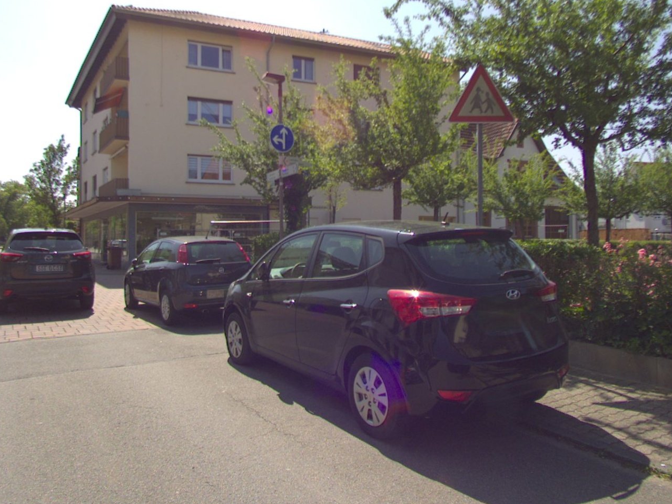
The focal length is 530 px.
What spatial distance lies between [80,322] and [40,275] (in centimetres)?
112

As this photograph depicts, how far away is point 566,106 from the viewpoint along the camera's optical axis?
6579 mm

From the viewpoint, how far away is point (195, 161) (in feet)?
84.6

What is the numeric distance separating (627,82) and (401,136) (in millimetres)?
3466

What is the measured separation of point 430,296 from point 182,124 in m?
24.0

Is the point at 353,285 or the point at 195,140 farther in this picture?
the point at 195,140

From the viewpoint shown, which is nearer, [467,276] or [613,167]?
[467,276]

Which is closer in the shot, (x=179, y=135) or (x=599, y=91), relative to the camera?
(x=599, y=91)

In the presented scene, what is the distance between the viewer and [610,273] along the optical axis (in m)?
5.85

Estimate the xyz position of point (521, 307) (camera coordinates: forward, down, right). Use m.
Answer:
(3.92, 0.38, 1.32)

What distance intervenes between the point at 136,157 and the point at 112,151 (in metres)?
2.46

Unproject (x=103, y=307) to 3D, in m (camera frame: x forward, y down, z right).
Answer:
(11.72, 1.24, -5.34)

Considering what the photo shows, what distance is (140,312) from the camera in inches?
430

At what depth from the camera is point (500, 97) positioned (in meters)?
6.63

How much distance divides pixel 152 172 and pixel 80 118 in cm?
1772

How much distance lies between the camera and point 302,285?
5.20 meters

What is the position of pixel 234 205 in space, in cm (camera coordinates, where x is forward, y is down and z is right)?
(2506, -219, -497)

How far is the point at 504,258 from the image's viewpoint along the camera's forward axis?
4788 millimetres

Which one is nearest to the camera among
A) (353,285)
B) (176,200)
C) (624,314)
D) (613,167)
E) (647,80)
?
(353,285)

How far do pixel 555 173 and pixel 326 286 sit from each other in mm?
17647

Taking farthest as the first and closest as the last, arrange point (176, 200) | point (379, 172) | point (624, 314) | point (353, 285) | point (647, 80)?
point (176, 200)
point (379, 172)
point (647, 80)
point (624, 314)
point (353, 285)

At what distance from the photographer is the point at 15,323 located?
9347mm

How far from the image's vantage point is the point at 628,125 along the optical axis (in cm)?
659
